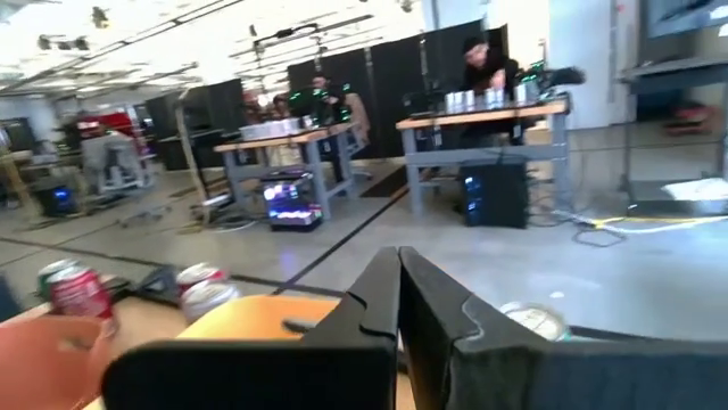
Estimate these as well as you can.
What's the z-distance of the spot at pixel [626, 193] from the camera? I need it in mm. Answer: 3020 millimetres.
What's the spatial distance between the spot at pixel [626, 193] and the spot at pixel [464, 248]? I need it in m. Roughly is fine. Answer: 1.58 metres.
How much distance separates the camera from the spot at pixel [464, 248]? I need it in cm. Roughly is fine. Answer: 258 centimetres.
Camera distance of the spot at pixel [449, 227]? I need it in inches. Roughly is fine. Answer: 118 inches.
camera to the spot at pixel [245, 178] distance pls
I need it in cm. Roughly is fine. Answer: 403 centimetres.
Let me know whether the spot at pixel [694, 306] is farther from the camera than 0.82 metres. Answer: Yes.
